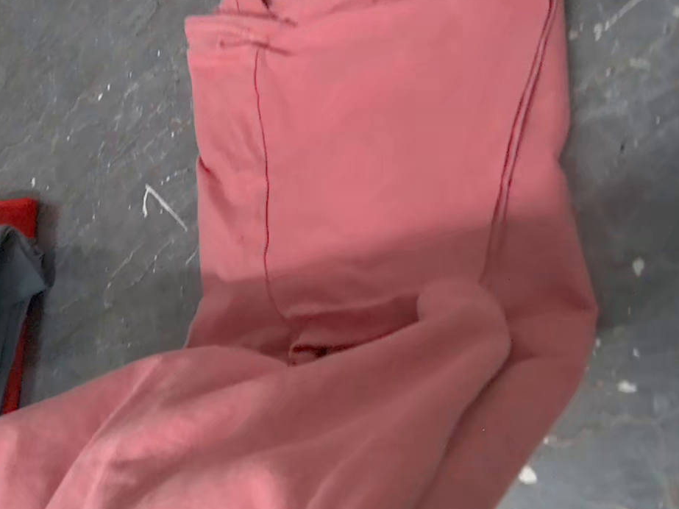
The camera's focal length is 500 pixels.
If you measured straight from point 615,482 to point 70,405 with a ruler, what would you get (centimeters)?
Around 22.8 centimeters, point to point.
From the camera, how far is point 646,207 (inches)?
Somewhere near 8.6 inches.
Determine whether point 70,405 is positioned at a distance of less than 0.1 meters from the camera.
nope
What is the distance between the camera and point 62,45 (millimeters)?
Looks like 530 millimeters.
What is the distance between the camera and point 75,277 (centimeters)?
Somewhere near 44.5 centimeters.
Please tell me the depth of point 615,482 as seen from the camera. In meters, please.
Depth: 0.204 meters.
